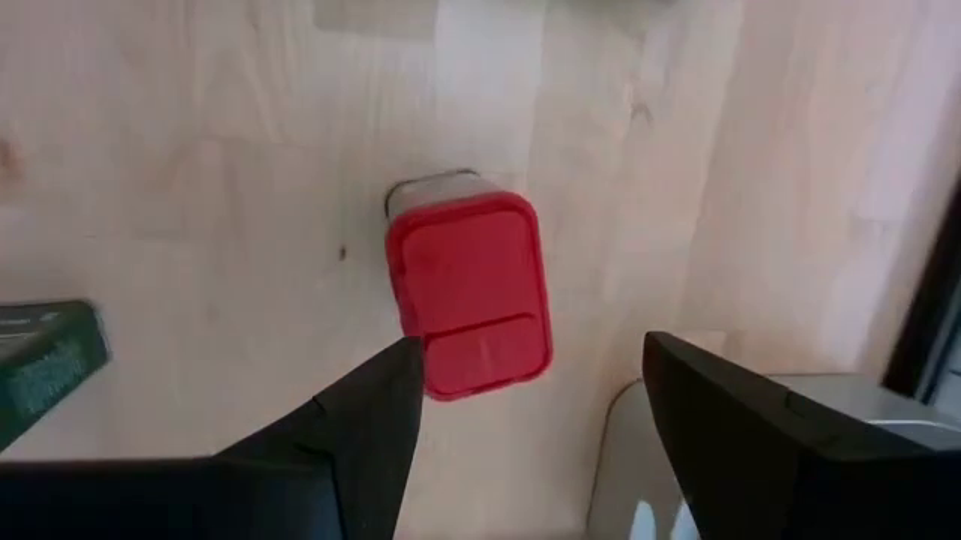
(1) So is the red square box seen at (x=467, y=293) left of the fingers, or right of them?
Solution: Left.
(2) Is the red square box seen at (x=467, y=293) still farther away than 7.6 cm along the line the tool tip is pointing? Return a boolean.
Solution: False
